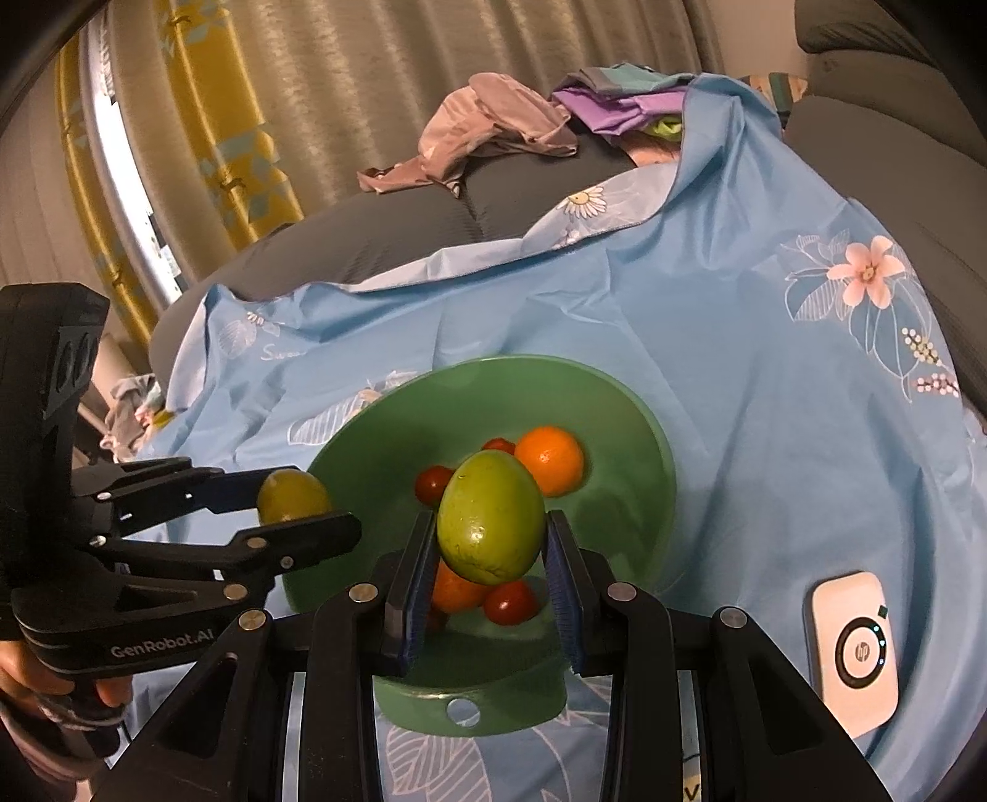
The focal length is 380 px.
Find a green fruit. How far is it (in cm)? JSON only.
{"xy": [491, 511], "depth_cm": 10.1}
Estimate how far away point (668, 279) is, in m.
0.42
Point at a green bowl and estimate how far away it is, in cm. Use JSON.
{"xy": [495, 656], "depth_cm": 17.5}
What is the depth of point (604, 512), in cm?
21.8
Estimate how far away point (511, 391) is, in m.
0.25
